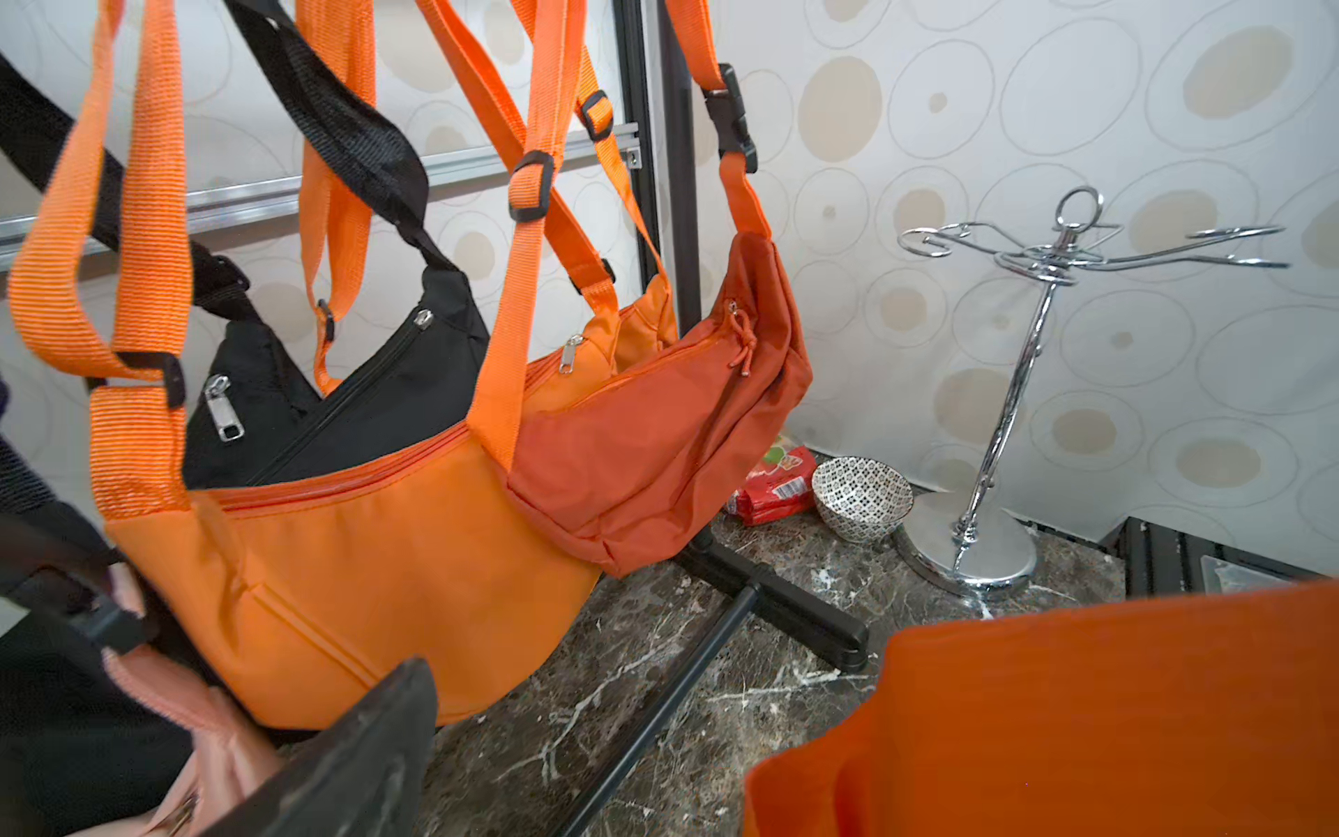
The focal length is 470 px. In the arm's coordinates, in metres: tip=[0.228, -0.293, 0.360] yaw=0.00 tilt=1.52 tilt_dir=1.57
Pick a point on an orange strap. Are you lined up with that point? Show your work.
Orange strap: pixel (137, 416)
Going straight down, the gripper lands: below the image
Gap right in the image ≈ -0.157 m
Gap up in the image ≈ 0.065 m
Image right, in the arm's axes = (cos(yaw), sin(yaw)) = (cos(0.00), sin(0.00)) = (1.000, 0.000)
Image up, in the arm's axes = (-sin(yaw), cos(yaw)) = (0.000, 1.000)
Move = gap right · image right + gap up · image up = -0.157 · (1.000, 0.000) + 0.065 · (0.000, 1.000) = (-0.157, 0.065) m
Goal = tip + move = (0.228, -0.293) + (-0.157, 0.065) = (0.071, -0.228) m
Length of the move = √((-0.157)² + 0.065²) = 0.170 m
Lined up (within 0.02 m)? 0.170 ≥ 0.02, so no
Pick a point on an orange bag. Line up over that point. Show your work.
Orange bag: pixel (328, 577)
Going straight down, the gripper lands: below the image
Gap right in the image ≈ -0.154 m
Gap up in the image ≈ 0.089 m
Image right, in the arm's axes = (cos(yaw), sin(yaw)) = (cos(0.00), sin(0.00)) = (1.000, 0.000)
Image up, in the arm's axes = (-sin(yaw), cos(yaw)) = (0.000, 1.000)
Move = gap right · image right + gap up · image up = -0.154 · (1.000, 0.000) + 0.089 · (0.000, 1.000) = (-0.154, 0.089) m
Goal = tip + move = (0.228, -0.293) + (-0.154, 0.089) = (0.074, -0.204) m
Length of the move = √((-0.154)² + 0.089²) = 0.178 m
Lined up already (within 0.02 m)? 0.178 ≥ 0.02, so no
